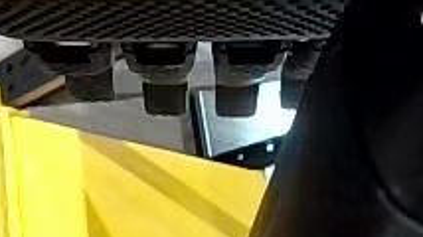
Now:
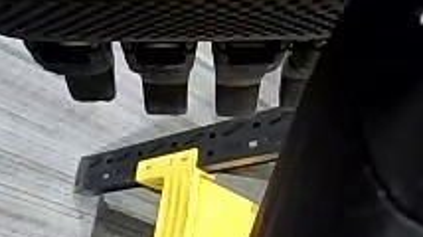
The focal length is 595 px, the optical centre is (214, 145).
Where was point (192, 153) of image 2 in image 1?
out of view
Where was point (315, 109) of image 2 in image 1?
on the gripper
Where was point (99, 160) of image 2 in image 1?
out of view
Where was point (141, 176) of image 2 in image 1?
out of view
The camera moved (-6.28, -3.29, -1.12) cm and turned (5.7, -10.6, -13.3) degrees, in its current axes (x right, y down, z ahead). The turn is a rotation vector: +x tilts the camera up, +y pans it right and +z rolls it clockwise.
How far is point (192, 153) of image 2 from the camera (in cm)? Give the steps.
Match in image 1: out of view, so can't triangulate
Depth by eye ≈ 58.5 cm
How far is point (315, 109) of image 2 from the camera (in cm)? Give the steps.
Match in image 1: it moves with the camera, so can't triangulate
Depth by eye ≈ 6.2 cm
